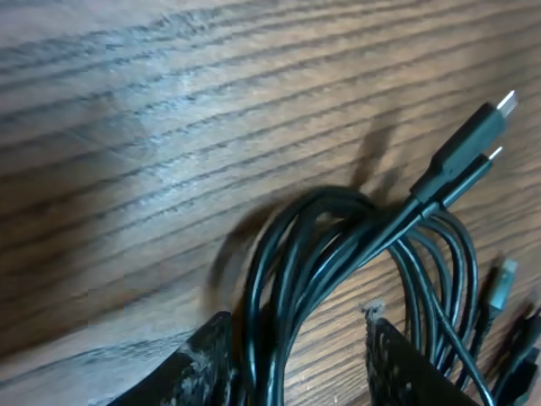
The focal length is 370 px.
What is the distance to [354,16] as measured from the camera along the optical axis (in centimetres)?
13.0

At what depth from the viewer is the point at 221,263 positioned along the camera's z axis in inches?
4.69

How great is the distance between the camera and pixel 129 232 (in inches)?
4.18

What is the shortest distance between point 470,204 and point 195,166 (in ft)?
0.445

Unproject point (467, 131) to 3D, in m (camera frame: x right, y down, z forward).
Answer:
(0.058, -0.021, 0.103)

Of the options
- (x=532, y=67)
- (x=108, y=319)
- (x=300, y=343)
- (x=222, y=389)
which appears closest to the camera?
(x=222, y=389)

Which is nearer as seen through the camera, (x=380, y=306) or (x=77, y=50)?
(x=77, y=50)

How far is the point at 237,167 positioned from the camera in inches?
4.62

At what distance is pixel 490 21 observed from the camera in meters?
0.164

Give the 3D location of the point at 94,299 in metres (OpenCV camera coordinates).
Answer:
(-0.048, 0.026, 0.104)

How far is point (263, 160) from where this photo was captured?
121 mm

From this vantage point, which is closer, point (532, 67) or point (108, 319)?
point (108, 319)

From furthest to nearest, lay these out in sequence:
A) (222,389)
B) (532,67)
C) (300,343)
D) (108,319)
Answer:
(532,67) → (300,343) → (108,319) → (222,389)

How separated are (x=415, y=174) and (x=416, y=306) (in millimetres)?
59

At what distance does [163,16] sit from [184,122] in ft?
0.094

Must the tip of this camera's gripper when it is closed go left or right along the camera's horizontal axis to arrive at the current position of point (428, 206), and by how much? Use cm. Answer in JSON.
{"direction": "right", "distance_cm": 4.4}

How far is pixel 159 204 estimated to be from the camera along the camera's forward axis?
0.357 feet

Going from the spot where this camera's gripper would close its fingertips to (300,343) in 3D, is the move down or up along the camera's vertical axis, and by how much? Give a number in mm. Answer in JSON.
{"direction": "down", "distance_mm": 19}

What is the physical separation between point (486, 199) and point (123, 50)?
172 mm

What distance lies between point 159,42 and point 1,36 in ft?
0.113

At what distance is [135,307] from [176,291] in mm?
12

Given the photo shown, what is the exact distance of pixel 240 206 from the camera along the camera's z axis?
120 mm

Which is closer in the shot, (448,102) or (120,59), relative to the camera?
(120,59)

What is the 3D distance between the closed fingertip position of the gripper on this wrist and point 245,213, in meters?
0.043

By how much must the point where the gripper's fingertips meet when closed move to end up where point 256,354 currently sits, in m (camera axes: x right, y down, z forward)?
(-0.013, 0.015, 0.023)

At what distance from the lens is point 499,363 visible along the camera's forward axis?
0.202 metres

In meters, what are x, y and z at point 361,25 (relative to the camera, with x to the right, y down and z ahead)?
(0.033, -0.065, 0.132)
